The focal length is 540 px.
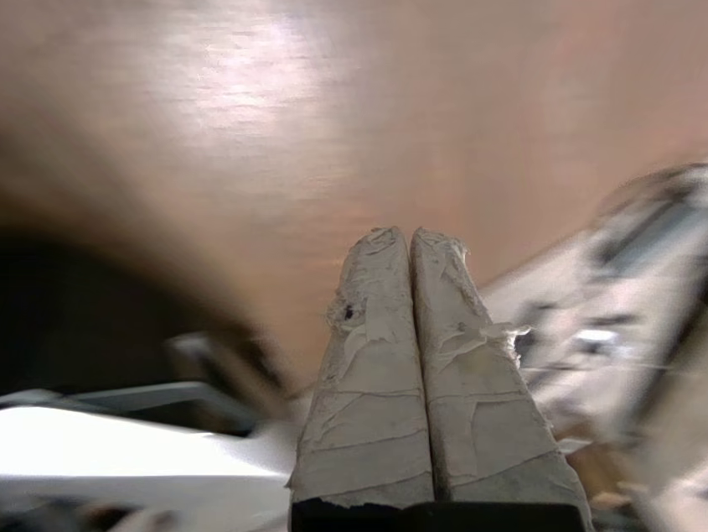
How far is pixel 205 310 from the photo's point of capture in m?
0.717

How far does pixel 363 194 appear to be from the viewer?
676 mm

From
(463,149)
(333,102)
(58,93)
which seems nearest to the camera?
(58,93)

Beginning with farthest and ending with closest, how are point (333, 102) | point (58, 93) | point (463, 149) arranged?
1. point (463, 149)
2. point (333, 102)
3. point (58, 93)

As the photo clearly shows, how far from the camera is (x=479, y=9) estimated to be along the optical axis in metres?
0.541

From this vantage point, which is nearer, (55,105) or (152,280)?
(55,105)

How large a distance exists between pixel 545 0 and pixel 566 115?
7.37 inches

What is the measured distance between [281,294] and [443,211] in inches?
10.07

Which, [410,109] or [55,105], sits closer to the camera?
[55,105]

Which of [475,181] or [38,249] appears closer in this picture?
[38,249]

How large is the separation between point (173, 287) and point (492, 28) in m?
0.466

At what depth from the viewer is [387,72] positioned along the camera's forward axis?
0.555 metres

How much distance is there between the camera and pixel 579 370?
141.3 centimetres

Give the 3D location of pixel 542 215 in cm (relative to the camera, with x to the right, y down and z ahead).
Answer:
(30.5, -8.1, 87.2)

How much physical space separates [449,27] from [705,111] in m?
0.532

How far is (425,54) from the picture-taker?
21.95 inches

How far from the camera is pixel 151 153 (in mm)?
522

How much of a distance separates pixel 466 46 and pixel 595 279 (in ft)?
2.287

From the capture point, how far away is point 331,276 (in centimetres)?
77.3

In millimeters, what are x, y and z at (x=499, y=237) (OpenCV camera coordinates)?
(236, -45, 874)

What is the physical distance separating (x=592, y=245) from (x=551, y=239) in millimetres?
125

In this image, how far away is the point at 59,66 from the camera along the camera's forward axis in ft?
1.426

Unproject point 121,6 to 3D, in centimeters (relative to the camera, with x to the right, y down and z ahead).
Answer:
(-17.9, -19.9, 42.1)
